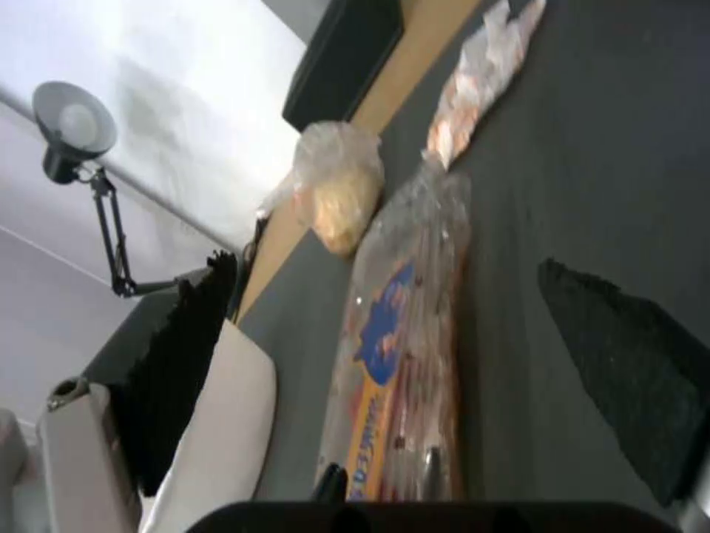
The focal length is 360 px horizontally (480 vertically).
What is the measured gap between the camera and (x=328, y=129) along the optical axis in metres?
0.37

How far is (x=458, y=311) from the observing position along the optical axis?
0.725 ft

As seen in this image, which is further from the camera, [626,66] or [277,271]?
[277,271]

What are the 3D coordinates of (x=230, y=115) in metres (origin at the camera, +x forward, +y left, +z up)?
(0.802, 0.282, 0.253)

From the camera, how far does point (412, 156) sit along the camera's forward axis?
35.4cm

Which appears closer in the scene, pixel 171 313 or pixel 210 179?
pixel 171 313

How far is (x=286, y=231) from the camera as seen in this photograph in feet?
2.31

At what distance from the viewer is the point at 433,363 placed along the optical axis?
0.20 metres

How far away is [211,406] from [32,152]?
0.89 m

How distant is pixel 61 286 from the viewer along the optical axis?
107.6 centimetres

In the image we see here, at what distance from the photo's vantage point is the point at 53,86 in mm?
659

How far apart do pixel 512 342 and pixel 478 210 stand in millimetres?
77

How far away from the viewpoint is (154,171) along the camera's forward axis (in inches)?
36.25

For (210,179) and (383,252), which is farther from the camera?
(210,179)

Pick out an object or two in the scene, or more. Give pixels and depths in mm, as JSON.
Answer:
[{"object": "bread bag", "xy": [399, 355], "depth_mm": 211}]

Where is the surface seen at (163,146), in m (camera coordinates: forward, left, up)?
(0.869, 0.468, 0.220)

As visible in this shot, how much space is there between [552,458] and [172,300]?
15.1 centimetres

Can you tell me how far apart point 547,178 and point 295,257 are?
439 mm
